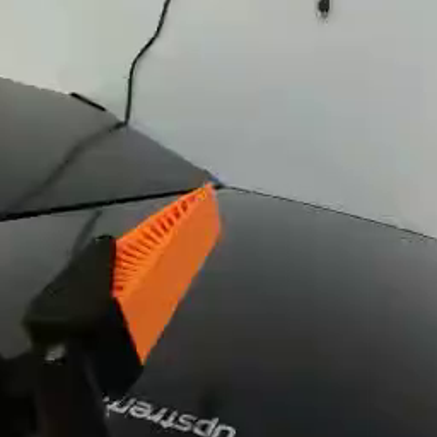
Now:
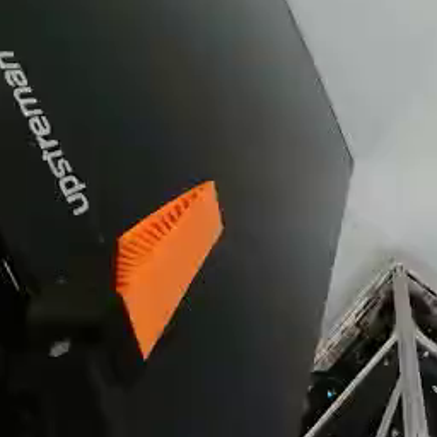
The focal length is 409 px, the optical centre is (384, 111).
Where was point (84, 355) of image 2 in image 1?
on the gripper
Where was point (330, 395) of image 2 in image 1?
out of view
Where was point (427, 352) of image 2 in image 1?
out of view
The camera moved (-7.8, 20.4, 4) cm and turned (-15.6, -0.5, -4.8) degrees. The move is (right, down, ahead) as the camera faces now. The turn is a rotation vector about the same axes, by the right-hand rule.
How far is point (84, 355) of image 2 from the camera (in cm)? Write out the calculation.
Same point in image 1: it moves with the camera, so can't triangulate
Depth ≈ 10.1 cm
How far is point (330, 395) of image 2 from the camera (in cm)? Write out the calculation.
Same point in image 1: out of view, so can't triangulate
Depth ≈ 88.5 cm
